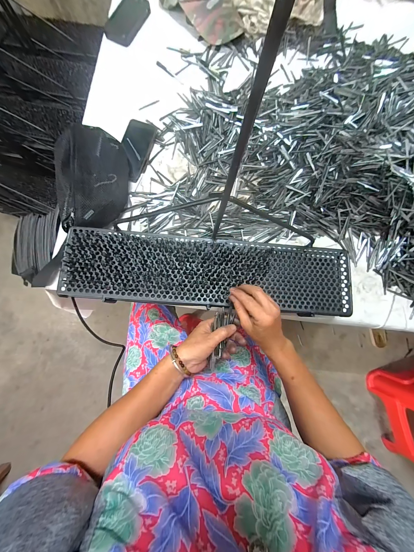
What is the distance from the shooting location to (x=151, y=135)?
539 millimetres

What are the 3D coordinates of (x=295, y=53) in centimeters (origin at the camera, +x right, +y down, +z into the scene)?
(27.7, -69.5, 61.2)

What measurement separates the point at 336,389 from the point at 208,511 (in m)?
1.167

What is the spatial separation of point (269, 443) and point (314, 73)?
2.718 feet

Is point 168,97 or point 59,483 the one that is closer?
point 59,483

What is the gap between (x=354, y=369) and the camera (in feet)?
3.573

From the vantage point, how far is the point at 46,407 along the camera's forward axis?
95.2 centimetres

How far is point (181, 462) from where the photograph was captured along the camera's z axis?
0.218 metres

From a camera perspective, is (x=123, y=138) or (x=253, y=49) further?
(x=253, y=49)

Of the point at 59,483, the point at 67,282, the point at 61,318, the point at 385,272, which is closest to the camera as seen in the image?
the point at 59,483

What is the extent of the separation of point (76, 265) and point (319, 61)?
2.993 ft

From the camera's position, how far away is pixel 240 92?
0.580 m

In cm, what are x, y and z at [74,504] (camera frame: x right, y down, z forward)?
(-12.9, 22.3, 19.0)

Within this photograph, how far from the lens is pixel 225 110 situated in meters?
0.553

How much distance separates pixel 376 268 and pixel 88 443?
0.703 metres

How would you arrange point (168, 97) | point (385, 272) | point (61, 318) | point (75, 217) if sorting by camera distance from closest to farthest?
point (75, 217) → point (385, 272) → point (168, 97) → point (61, 318)

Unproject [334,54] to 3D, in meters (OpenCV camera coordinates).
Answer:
(0.395, -0.689, 0.609)

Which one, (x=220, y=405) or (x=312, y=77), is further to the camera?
(x=312, y=77)

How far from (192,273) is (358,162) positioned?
1.598 feet

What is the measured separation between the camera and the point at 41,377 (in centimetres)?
97.5

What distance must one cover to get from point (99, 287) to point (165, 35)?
2.579ft

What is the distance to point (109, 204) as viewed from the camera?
46.4 cm

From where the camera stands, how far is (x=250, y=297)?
343 millimetres
